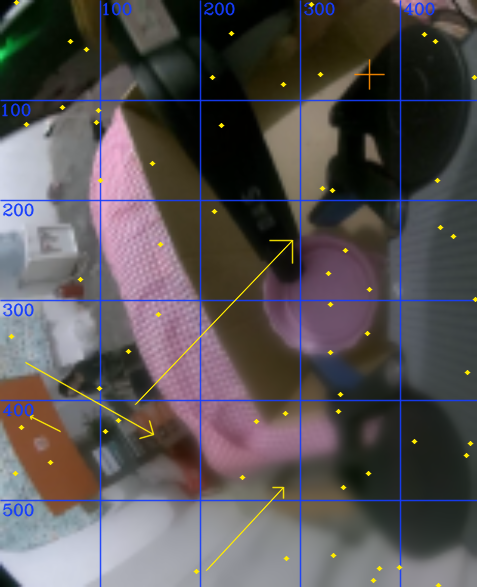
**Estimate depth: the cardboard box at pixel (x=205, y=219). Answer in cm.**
~21.9 cm

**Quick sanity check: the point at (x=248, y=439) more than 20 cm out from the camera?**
Yes

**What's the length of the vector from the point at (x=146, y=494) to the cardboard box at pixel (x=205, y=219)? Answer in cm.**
~166.1 cm

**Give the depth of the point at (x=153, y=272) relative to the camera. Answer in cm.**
~32.7 cm

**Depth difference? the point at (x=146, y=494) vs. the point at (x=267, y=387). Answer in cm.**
~99.7 cm

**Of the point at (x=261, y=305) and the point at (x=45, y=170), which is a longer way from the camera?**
The point at (x=45, y=170)

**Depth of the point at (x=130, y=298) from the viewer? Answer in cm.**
~34.4 cm

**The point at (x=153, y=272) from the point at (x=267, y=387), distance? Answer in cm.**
~21.6 cm

